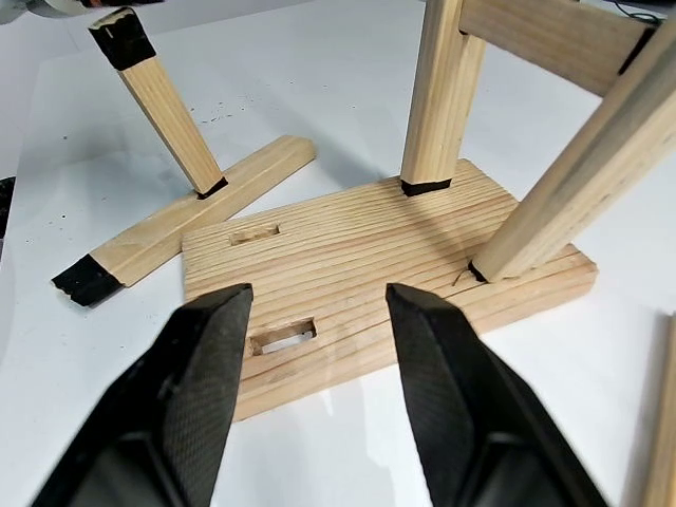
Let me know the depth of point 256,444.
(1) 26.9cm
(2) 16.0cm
(2)
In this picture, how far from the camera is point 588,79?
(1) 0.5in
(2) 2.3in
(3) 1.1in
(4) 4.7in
(4)
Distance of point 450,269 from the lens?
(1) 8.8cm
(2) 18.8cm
(2)
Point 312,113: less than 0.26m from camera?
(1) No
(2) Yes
(1)
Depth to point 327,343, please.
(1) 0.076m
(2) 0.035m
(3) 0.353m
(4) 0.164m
(4)
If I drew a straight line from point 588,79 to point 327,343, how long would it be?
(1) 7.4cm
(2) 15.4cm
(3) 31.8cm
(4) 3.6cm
(2)
